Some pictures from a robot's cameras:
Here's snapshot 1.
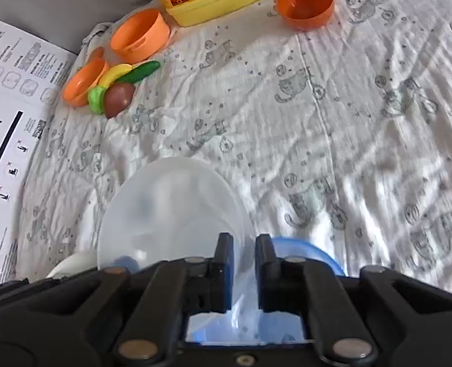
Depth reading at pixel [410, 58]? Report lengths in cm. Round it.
29 cm
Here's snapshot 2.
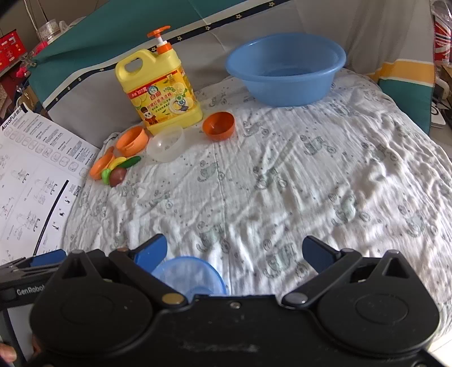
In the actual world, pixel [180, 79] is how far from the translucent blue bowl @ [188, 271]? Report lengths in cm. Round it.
38 cm
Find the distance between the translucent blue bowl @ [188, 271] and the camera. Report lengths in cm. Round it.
26 cm
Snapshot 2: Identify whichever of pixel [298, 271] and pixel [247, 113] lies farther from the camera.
Pixel [247, 113]
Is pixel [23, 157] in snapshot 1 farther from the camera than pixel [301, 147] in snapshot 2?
Yep
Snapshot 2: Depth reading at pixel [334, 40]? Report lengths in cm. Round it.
43 cm
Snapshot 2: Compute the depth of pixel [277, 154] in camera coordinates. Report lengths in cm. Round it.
35 cm
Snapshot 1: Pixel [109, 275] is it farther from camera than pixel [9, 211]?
Nope
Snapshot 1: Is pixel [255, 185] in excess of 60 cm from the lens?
Nope
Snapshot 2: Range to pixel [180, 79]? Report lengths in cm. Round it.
41 cm
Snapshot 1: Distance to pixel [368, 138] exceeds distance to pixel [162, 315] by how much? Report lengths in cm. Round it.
21 cm
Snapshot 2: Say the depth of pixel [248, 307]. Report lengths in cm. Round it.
5 cm
